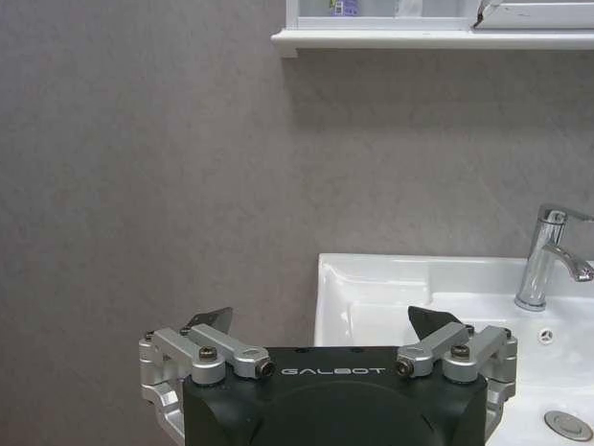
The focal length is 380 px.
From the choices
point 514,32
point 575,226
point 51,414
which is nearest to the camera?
point 514,32

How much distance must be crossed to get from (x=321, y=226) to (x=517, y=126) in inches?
15.91

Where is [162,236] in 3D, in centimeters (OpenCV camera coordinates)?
(-27.9, 2.8, 78.3)

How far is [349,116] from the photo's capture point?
69.4cm

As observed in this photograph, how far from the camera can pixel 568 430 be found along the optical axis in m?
0.573

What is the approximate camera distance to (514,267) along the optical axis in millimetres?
721

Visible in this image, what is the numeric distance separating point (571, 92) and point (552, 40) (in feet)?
0.560

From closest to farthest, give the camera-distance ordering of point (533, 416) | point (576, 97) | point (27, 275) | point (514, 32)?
1. point (514, 32)
2. point (533, 416)
3. point (576, 97)
4. point (27, 275)

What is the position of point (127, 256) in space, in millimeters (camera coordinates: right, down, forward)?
(-359, 71, 801)

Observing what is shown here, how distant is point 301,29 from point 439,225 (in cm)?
43.6

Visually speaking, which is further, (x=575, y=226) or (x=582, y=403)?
(x=575, y=226)

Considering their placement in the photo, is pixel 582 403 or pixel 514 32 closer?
pixel 514 32

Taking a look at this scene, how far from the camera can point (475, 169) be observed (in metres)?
0.702

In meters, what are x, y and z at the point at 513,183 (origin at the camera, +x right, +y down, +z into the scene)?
(0.408, -0.074, 0.704)

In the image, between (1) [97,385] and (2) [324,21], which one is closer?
(2) [324,21]

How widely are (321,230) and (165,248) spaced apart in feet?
1.077

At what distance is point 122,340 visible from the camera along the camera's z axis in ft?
2.810

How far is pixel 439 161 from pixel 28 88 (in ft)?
2.611

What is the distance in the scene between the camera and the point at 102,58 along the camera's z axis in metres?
0.701

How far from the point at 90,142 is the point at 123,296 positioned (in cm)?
33.2

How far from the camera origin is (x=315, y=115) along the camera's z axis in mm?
698

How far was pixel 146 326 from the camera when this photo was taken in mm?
837

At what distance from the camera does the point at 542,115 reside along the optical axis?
2.196ft
